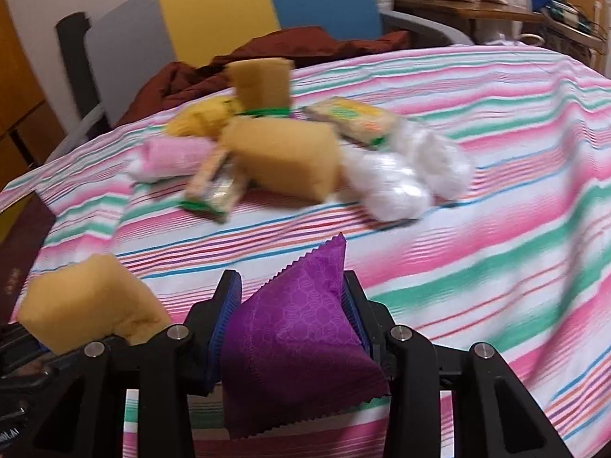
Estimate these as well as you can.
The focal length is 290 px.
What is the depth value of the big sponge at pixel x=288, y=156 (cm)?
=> ~17.4 centimeters.
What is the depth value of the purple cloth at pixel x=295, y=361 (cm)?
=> ~7.2 centimeters.
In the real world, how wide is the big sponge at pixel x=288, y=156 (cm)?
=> ~7.3 centimeters.
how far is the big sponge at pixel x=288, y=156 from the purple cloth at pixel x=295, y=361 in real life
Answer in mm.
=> ~125 millimeters.
